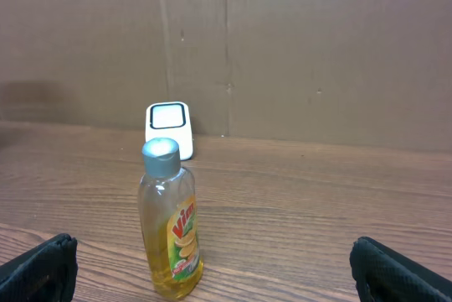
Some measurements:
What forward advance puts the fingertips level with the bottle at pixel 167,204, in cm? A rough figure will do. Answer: 12 cm
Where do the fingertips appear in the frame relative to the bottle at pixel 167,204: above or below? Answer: Below
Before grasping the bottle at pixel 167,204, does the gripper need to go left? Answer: Yes
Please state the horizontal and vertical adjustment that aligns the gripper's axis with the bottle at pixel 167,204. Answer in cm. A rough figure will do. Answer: Left by 5 cm / down by 7 cm
